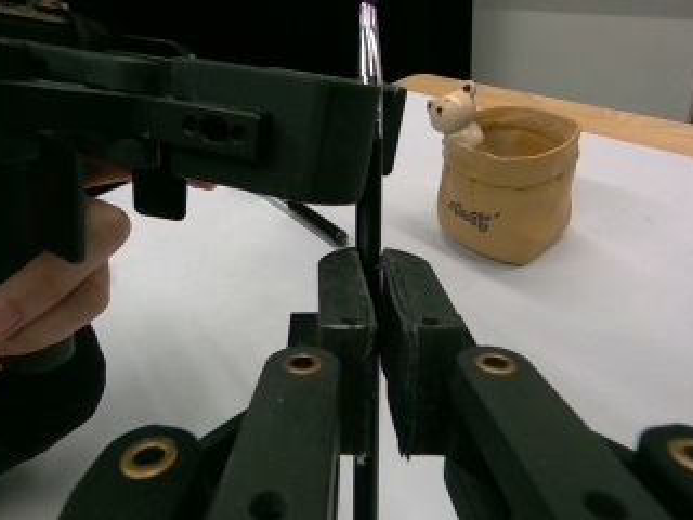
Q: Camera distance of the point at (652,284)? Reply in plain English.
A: Somewhere near 27.3 cm.
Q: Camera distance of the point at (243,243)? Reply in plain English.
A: Somewhere near 38.0 cm.
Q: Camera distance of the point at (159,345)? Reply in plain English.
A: Somewhere near 30.2 cm.
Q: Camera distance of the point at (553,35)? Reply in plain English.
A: Somewhere near 137.4 cm.
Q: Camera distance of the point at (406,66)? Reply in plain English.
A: Somewhere near 125.7 cm.
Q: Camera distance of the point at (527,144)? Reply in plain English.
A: Somewhere near 31.1 cm.
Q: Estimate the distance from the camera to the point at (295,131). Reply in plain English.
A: It's 8.8 cm away.
